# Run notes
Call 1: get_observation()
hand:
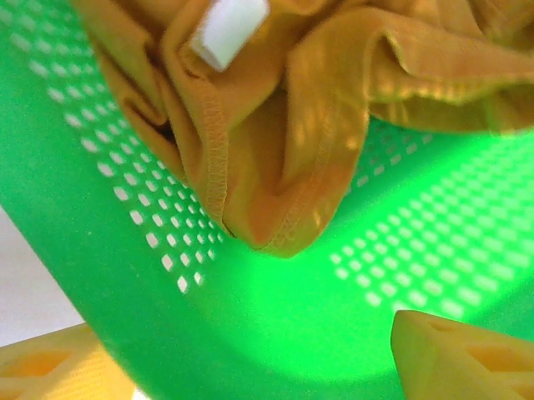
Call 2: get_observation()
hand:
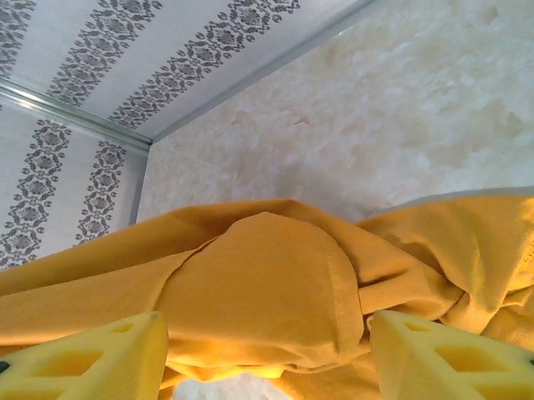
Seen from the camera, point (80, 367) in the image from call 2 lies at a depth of 6.8 cm.
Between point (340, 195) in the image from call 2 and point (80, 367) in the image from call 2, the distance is 33.0 cm.
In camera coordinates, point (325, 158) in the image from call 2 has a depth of 40.3 cm.
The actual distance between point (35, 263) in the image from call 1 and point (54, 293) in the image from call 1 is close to 1.6 cm.
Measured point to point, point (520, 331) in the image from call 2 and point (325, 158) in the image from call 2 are 25.3 cm apart.
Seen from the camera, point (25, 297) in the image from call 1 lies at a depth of 15.5 cm.
